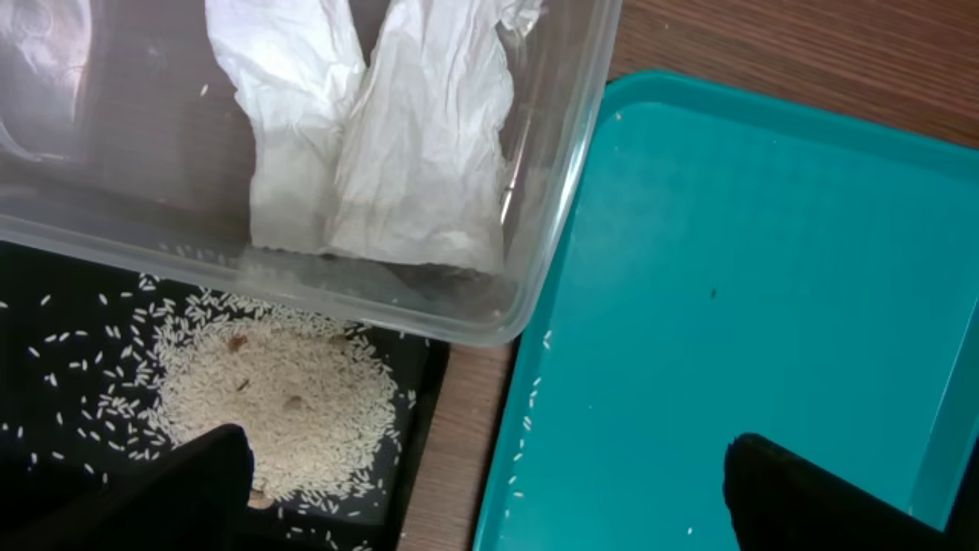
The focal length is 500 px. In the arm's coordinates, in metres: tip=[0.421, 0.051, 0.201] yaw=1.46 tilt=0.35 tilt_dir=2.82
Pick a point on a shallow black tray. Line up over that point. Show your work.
Shallow black tray: at (39, 274)
Going straight down, the gripper lands at: (468, 333)
Gap right in the image ~ -0.239 m
Gap up in the image ~ 0.012 m
Image right, in the arm's axes = (cos(yaw), sin(yaw)) = (cos(1.46), sin(1.46)) = (0.111, 0.994)
Image up, in the arm's axes = (-sin(yaw), cos(yaw)) = (-0.994, 0.111)
Move = gap right * image right + gap up * image up = -0.239 * (0.111, 0.994) + 0.012 * (-0.994, 0.111) = (-0.038, -0.236) m
Target = tip + move = (0.421, 0.051) + (-0.038, -0.236) = (0.383, -0.185) m
Length of the move = sqrt((-0.038)**2 + (-0.236)**2) = 0.239 m
Lined up before moving (within 0.02 m)? 0.239 >= 0.02, so no
